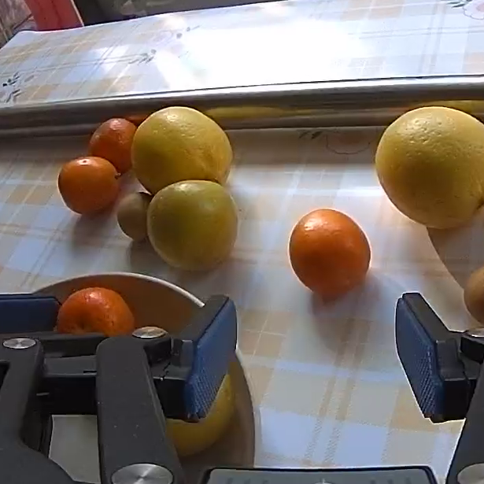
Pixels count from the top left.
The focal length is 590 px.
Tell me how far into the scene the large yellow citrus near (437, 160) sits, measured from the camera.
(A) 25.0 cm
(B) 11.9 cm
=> (A)
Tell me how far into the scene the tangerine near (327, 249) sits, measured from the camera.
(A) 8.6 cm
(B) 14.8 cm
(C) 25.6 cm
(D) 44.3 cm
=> (C)
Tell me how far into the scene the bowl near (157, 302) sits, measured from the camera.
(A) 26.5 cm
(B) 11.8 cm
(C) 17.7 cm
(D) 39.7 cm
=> (A)
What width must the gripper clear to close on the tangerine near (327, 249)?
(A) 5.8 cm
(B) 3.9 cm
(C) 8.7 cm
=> (B)
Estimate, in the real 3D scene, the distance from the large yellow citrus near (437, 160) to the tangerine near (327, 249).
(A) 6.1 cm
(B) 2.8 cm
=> (A)
